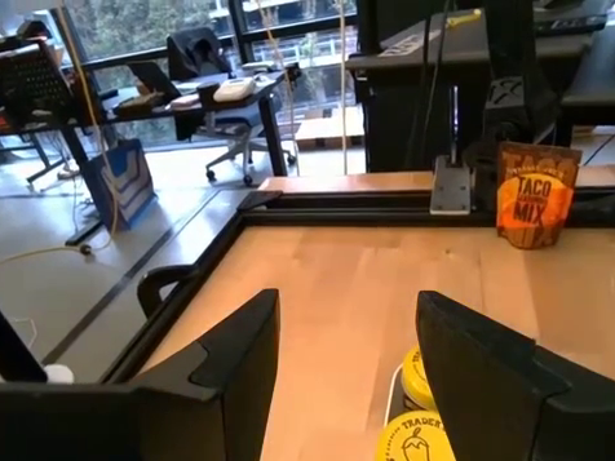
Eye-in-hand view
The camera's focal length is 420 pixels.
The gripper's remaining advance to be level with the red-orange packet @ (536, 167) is 35 cm.
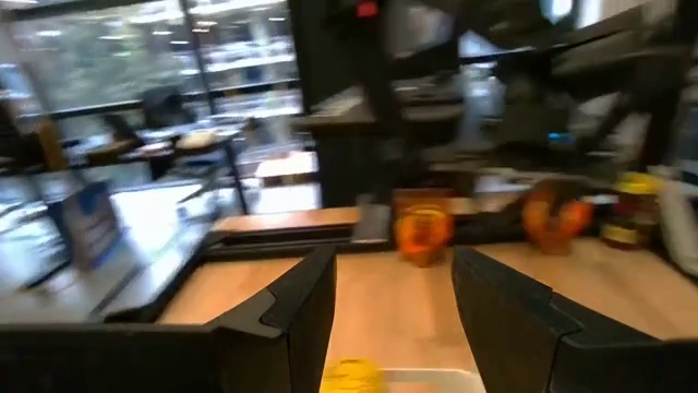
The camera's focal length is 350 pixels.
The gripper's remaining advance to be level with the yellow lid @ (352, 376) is 10 cm.
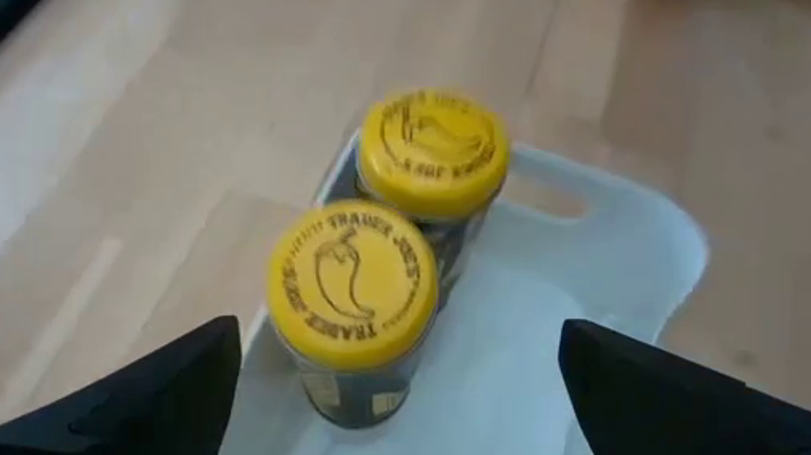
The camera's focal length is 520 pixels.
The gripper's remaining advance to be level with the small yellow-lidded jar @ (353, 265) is 4 cm.
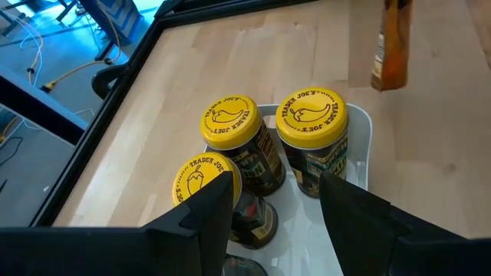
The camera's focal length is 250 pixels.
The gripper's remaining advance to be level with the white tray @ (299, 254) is 8 cm.
